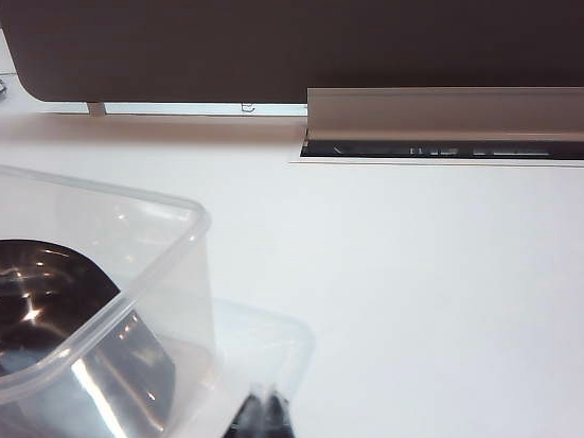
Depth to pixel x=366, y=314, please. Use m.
~0.33 m.
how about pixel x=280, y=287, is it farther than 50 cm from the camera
Nope.
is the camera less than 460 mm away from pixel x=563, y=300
Yep.
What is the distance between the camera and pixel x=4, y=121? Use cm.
~69 cm.
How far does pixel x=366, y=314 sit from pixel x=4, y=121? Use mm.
~611 mm.
